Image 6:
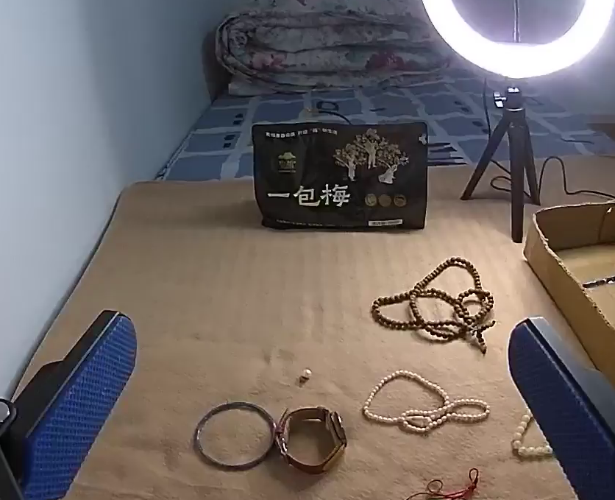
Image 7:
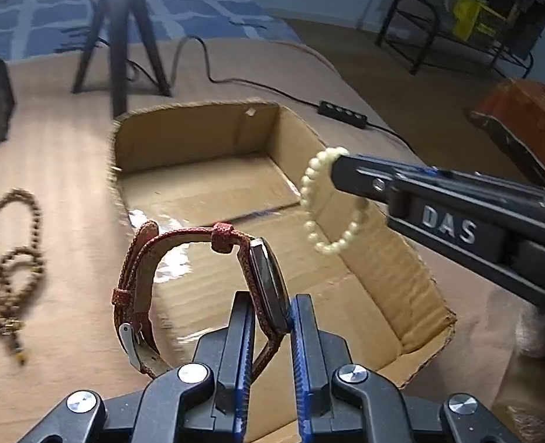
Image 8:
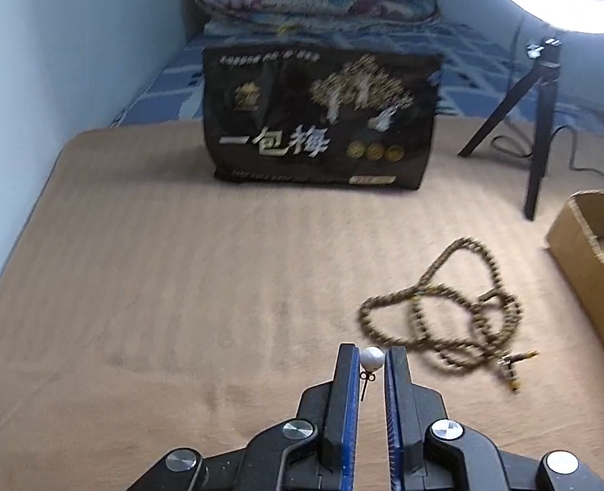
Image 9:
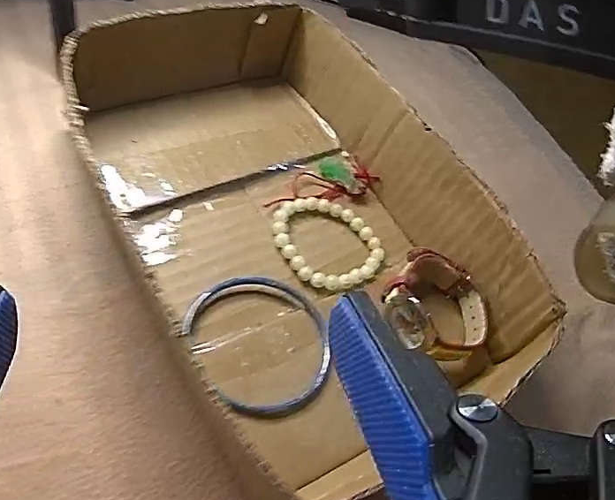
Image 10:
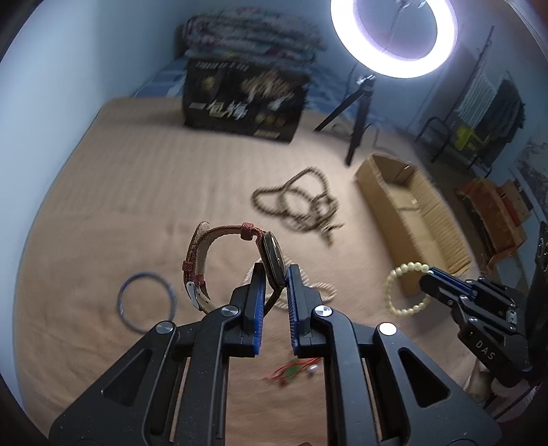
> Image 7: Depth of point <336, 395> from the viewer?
Around 0.074 m.
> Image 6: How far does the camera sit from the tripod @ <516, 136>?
About 0.549 m from the camera.
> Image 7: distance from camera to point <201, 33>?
Maybe 0.578 m.
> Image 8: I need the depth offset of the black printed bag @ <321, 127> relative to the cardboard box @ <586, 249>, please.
Roughly 0.114 m.
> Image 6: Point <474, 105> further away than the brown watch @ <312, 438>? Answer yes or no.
Yes
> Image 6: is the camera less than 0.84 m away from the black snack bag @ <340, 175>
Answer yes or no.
Yes
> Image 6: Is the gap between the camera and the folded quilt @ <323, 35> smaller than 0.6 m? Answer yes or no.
No
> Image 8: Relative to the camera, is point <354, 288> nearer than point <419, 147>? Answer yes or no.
Yes
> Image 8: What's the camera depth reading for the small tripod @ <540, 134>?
0.333 m.
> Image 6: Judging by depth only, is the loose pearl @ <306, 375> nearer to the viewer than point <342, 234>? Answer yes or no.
Yes
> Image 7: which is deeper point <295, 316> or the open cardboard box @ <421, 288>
Probably the open cardboard box @ <421, 288>.
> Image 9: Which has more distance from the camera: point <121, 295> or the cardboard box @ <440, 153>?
It would be the cardboard box @ <440, 153>.
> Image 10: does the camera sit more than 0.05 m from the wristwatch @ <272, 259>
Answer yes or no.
Yes
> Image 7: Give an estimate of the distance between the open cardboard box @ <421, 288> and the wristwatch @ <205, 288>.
They're about 0.158 m apart.
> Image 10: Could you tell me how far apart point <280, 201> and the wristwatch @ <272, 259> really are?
About 0.216 m.
